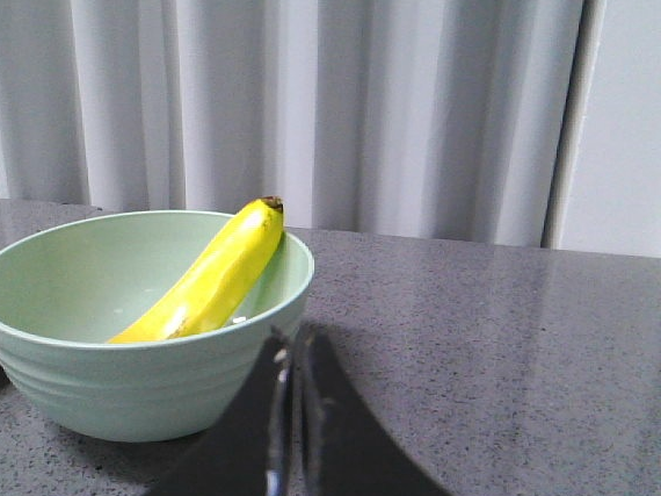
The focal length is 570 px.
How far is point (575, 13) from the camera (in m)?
0.578
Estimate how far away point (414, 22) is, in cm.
62.3
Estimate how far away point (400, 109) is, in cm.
65.7
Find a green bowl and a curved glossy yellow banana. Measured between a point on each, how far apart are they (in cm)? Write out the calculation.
Green bowl: pixel (66, 287), depth ≈ 39.7 cm
Curved glossy yellow banana: pixel (209, 293), depth ≈ 36.8 cm
Gap across the image ≈ 10.3 cm
Depth gap = 39.7 − 36.8 = 2.9 cm
Total distance = √(gap across the image² + depth gap²) = √(10.3² + 2.9²) = 10.7 cm
